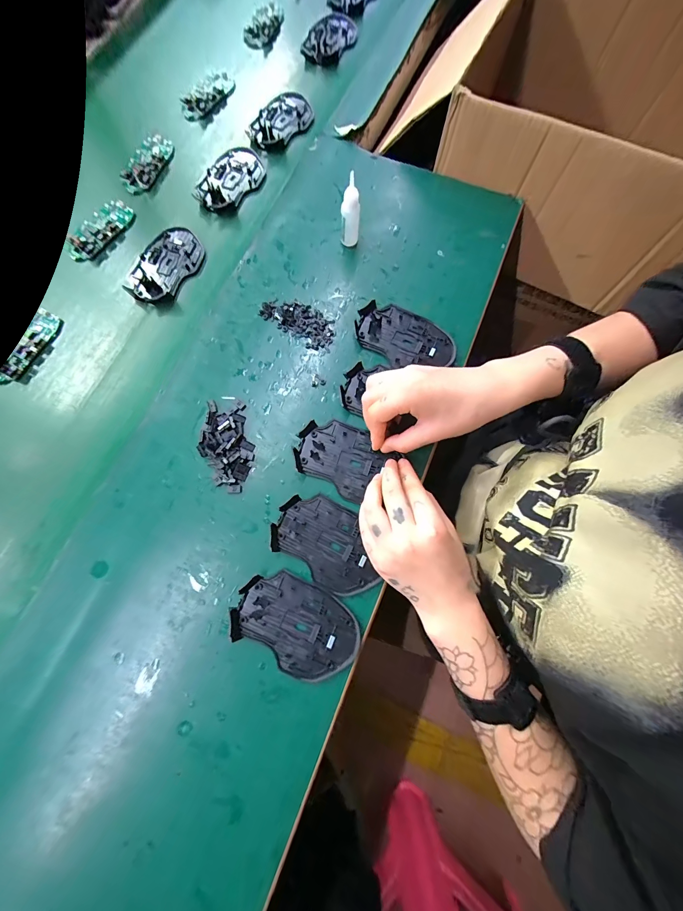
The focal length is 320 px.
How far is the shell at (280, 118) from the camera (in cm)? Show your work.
Opposite edges: (252, 146), (308, 102)
True size ≈ 10.2 cm
Apparent size = √((308 − 252)² + (146 − 102)²) = 71 px
Distance from the camera = focal length × true size ÷ apparent size = 320 × 10.2 ÷ 71 = 46.0 cm
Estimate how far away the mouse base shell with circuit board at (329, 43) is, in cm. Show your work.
Opposite edges: (350, 18), (309, 62)
True size ≈ 9.4 cm
Apparent size = √((350 − 309)² + (62 − 18)²) = 60 px
Distance from the camera = focal length × true size ÷ apparent size = 320 × 9.4 ÷ 60 = 50.1 cm
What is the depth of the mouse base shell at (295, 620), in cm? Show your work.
Opposite edges: (238, 592), (353, 662)
True size ≈ 12.3 cm
Apparent size = √((353 − 238)² + (662 − 592)²) = 135 px
Distance from the camera = focal length × true size ÷ apparent size = 320 × 12.3 ÷ 135 = 29.2 cm
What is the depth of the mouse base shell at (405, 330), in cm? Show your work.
Opposite edges: (356, 320), (453, 363)
True size ≈ 12.3 cm
Apparent size = √((453 − 356)² + (363 − 320)²) = 106 px
Distance from the camera = focal length × true size ÷ apparent size = 320 × 12.3 ÷ 106 = 37.1 cm
